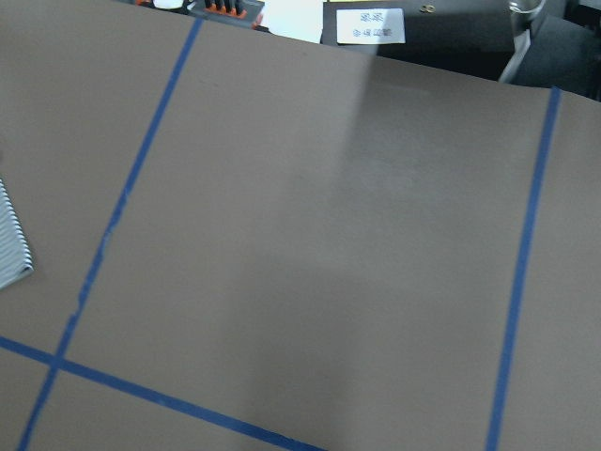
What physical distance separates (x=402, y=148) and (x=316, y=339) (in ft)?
0.696

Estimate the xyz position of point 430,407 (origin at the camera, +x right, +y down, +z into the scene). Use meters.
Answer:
(0.114, 0.163, 0.385)

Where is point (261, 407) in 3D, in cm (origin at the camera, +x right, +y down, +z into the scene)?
(-3.7, 16.7, 39.5)

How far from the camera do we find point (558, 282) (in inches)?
15.95

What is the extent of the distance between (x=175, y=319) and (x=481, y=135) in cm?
36.1

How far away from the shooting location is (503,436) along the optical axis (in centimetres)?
37.5

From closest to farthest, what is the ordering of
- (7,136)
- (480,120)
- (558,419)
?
(558,419) < (480,120) < (7,136)

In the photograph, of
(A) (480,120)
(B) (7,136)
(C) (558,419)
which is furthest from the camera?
(B) (7,136)

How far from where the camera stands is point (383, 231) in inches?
16.94

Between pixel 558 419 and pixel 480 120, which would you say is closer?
pixel 558 419

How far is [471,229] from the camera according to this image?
1.392 feet

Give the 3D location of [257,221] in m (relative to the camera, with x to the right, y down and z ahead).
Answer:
(-0.045, -0.003, 0.442)

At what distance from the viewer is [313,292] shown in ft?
1.375

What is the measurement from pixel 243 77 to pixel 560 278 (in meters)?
0.384

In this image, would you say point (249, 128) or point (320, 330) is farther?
point (249, 128)

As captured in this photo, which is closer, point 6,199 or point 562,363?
point 562,363

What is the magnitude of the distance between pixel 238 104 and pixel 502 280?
32.7cm

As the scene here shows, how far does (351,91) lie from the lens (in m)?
0.474

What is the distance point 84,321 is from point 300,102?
31.6cm

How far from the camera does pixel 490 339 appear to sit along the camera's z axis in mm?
396

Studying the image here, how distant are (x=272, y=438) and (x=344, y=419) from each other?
0.216 ft

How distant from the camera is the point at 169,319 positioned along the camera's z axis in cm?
42.2

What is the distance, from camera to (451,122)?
456 mm
